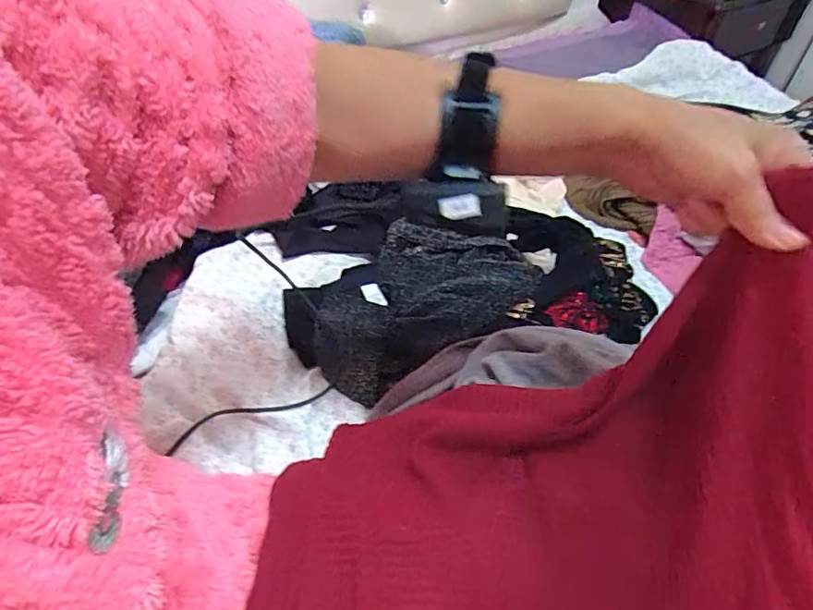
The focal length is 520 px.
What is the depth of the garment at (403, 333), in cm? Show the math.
Opposite edges: (304, 364), (505, 239)
Actual size: about 29.9 cm
Size in the image = sqrt((505 - 304)^2 + (364 - 239)^2) = 237 px
Depth = focal length * actual size / size in the image = 520 * 29.9 / 237 = 65.6 cm
